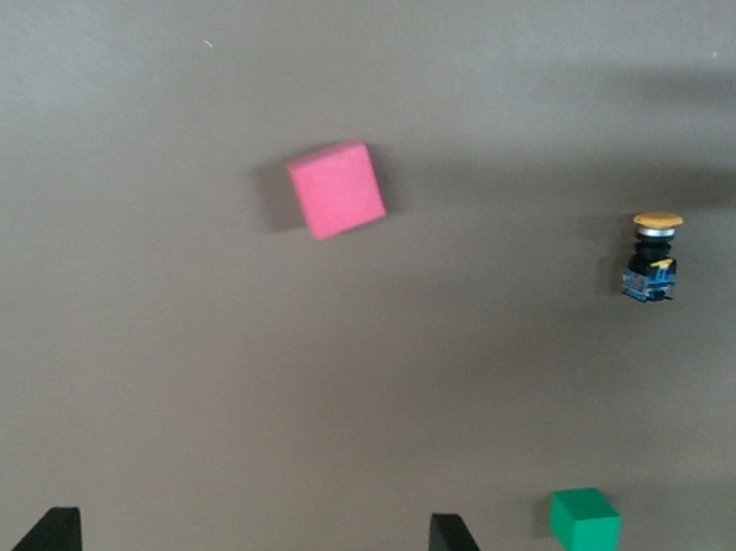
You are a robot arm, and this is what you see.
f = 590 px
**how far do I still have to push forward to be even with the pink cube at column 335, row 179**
31.1 cm more.

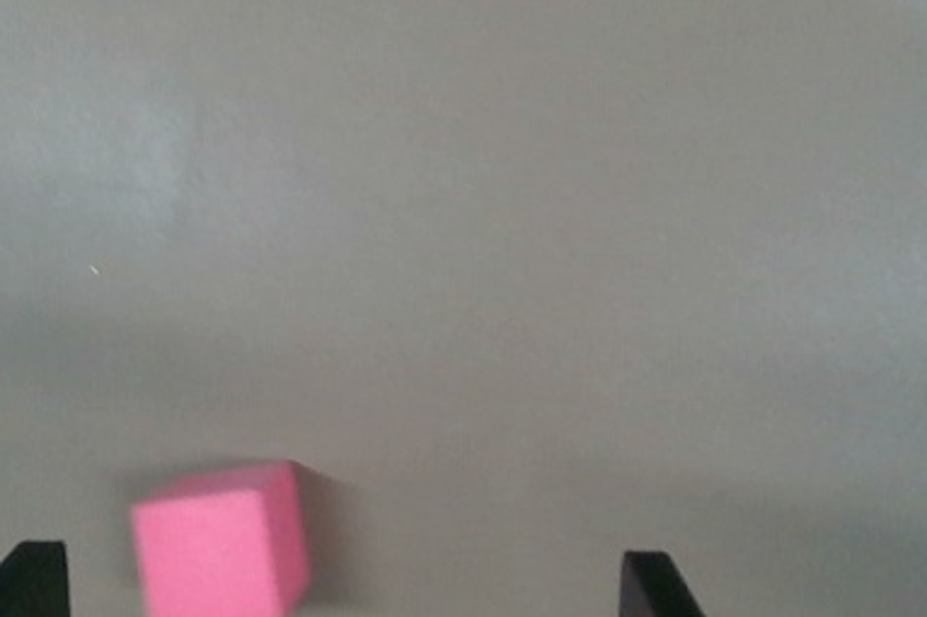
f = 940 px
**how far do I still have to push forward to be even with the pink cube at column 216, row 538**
23.9 cm more.

